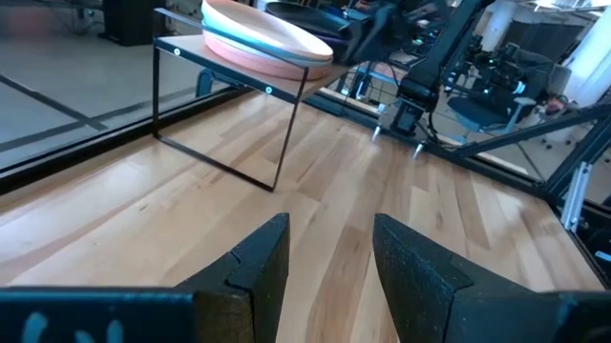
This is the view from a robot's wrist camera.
Q: Which has the larger distance to the camera, pixel 326,105 or pixel 218,205? Answer in a sentence.
A: Of pixel 326,105 and pixel 218,205, the one with the larger depth is pixel 326,105.
Q: Distance of pixel 410,167 from the lens (centimetres)? Roughly is fine. Answer in a sentence.
A: Relative to the camera, pixel 410,167 sits at a depth of 65 centimeters.
Q: What's the depth to pixel 443,163 (centimetres)? Roughly is fine. Answer in a sentence.
A: From where the picture was taken, pixel 443,163 is about 72 centimeters away.
Q: How far does the camera sit from pixel 157,211 (centimetres)? Roughly is fine. Answer in a sentence.
A: The picture puts pixel 157,211 at a depth of 35 centimeters.
Q: Looking at this photo, would you say pixel 292,93 is nearer to the camera than pixel 351,200?
A: yes
